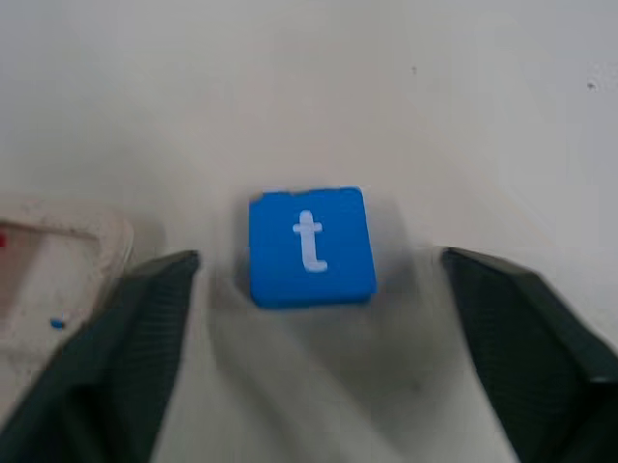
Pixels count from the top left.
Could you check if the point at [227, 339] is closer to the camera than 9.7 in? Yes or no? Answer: yes
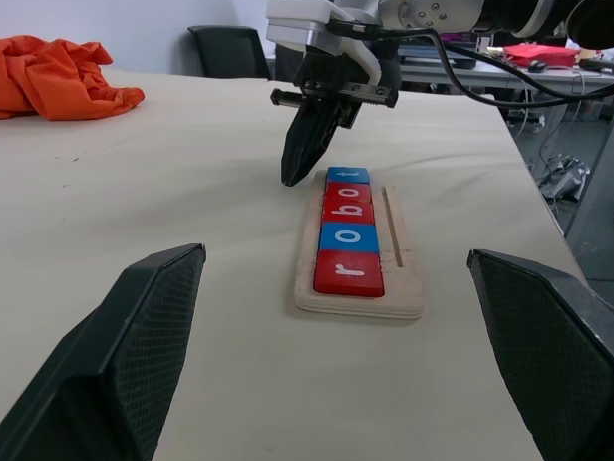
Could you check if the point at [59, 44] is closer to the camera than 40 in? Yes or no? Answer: yes
